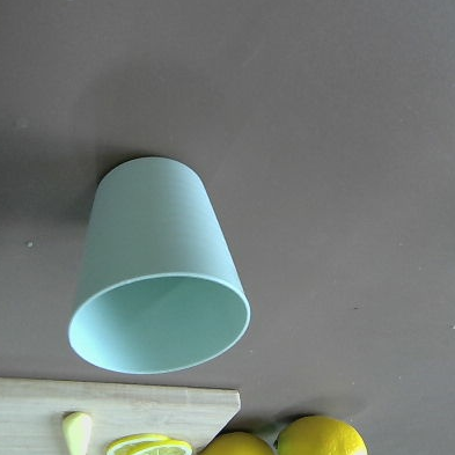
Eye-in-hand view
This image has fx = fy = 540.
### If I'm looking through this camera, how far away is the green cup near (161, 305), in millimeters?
The camera is 273 millimeters from the green cup near (161, 305).

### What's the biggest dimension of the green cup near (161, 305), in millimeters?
Around 99 millimeters, longest side.

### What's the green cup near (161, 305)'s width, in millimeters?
67 millimeters, roughly.

